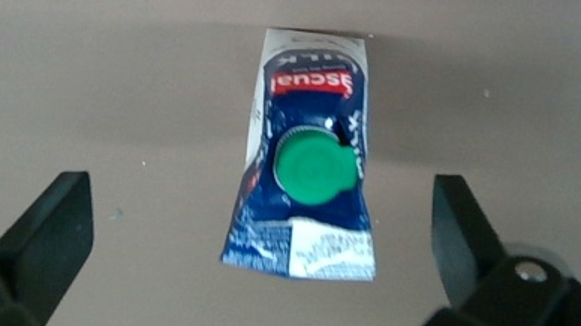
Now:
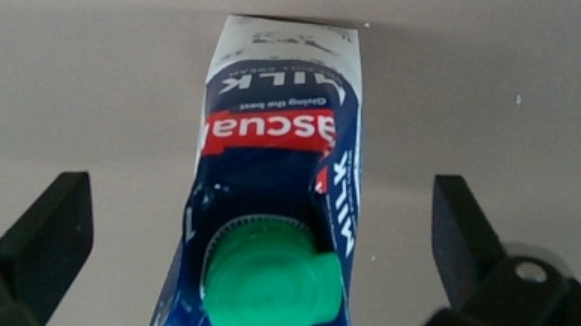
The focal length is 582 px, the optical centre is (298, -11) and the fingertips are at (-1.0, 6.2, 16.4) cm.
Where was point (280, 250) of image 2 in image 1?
[321, 144]
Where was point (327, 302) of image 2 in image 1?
[348, 176]
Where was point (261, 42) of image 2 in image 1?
[297, 41]
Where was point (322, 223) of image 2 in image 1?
[345, 134]
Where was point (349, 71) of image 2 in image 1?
[358, 64]
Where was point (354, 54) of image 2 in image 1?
[362, 55]
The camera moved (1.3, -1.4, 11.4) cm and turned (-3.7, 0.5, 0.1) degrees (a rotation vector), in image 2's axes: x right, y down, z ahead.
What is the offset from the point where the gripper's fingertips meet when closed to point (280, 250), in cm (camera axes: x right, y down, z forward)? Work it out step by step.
Match in image 1: (321, 144)
Lens distortion: small
Without the rotation = (321, 144) rotated by (3.7, -0.5, -0.1) degrees = (316, 104)
Parallax in y = 104 − 250 = -146 px
Pixels from centre = 104 − (-11) = 115 px
Depth = (focal length × move down − pixels from centre × move ahead) ÷ parallax = (582 × (-1.4) − 115 × 11.4) ÷ (-146) = (-814.8 − 1311) ÷ (-146) = -2125.8 ÷ (-146) = 14.6 cm
Right of the camera = (x − centre x) × depth ÷ focal length = (280 − 298) × 14.6 ÷ 582 = -0.5 cm
Down from the camera = (y − centre y) × depth ÷ focal length = (250 − (-11)) × 14.6 ÷ 582 = 6.5 cm
Offset = (right, down, depth) − fingertips = (-0.5, 6.5, 14.6) − (-1.0, 6.2, 16.4) = (0.5, 0.3, -1.8) cm
Is that point where the fingertips would close? yes
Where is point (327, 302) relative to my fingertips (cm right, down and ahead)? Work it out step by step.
Match in image 1: (348, 176)
Lens distortion: small
Without the rotation = (348, 176) rotated by (3.7, -0.5, -0.1) degrees = (342, 135)
Parallax in y = 135 − 302 = -167 px
Pixels from centre = 135 − (-11) = 146 px
Depth = (focal length × move down − pixels from centre × move ahead) ÷ parallax = (582 × (-1.4) − 146 × 11.4) ÷ (-167) = (-814.8 − 1664.4) ÷ (-167) = -2479.2 ÷ (-167) = 14.8 cm
Right of the camera = (x − centre x) × depth ÷ focal length = (327 − 298) × 14.8 ÷ 582 = 0.7 cm
Down from the camera = (y − centre y) × depth ÷ focal length = (302 − (-11)) × 14.8 ÷ 582 = 8.0 cm
Offset = (right, down, depth) − fingertips = (0.7, 8.0, 14.8) − (-1.0, 6.2, 16.4) = (1.7, 1.8, -1.6) cm
Is that point where the fingertips would close? maybe
